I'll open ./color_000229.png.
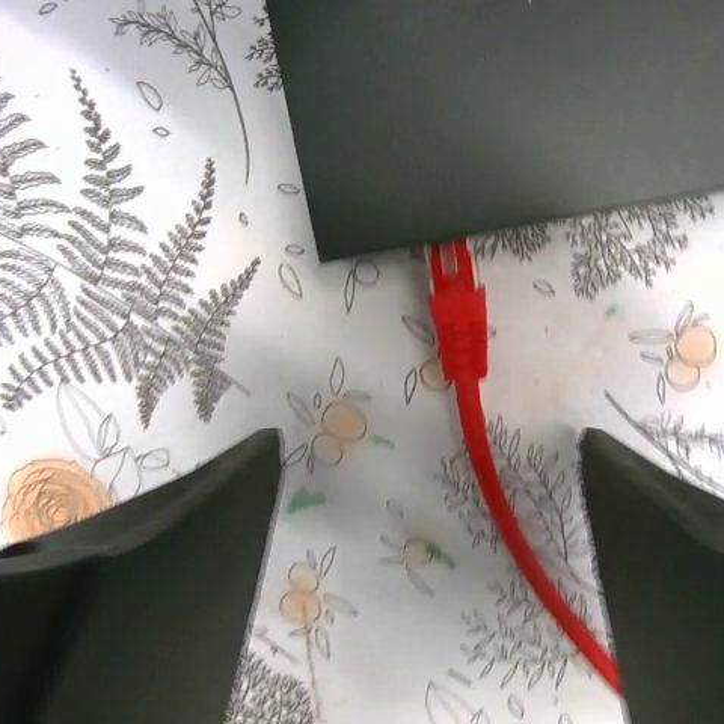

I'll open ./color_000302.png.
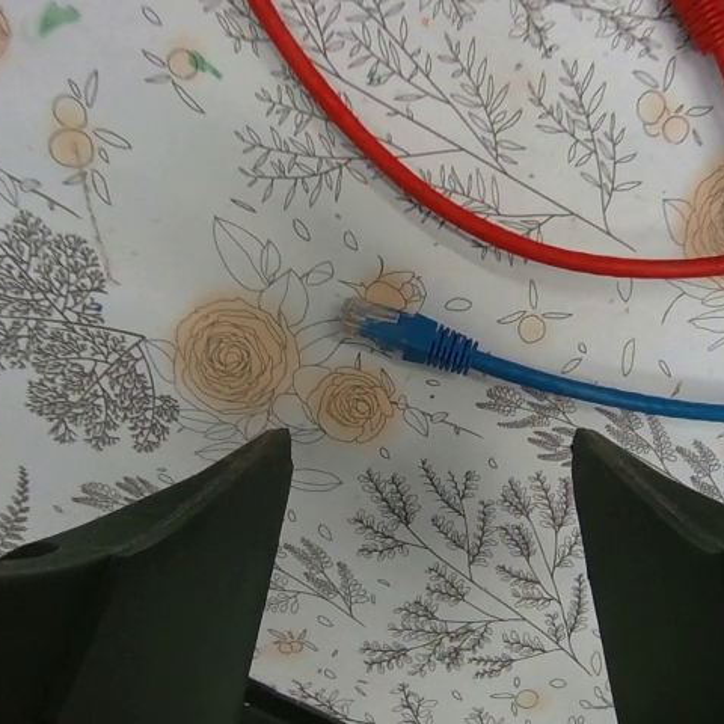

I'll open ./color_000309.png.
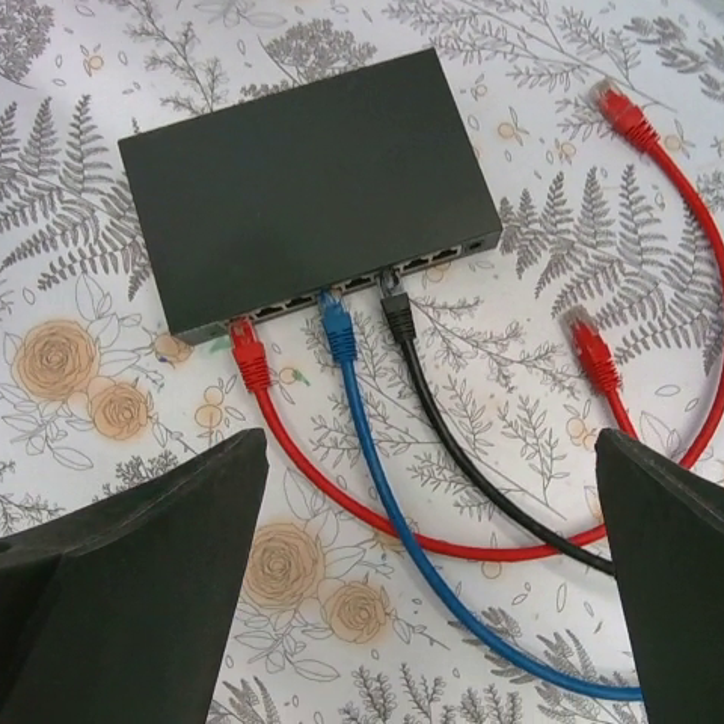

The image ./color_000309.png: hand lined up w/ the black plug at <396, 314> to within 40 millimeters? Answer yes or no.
No
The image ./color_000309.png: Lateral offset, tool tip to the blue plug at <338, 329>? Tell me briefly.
Roughly 44 millimeters to the left for the blue plug at <338, 329>.
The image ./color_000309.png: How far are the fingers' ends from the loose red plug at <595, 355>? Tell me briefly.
The fingertips are 152 millimeters from the loose red plug at <595, 355>.
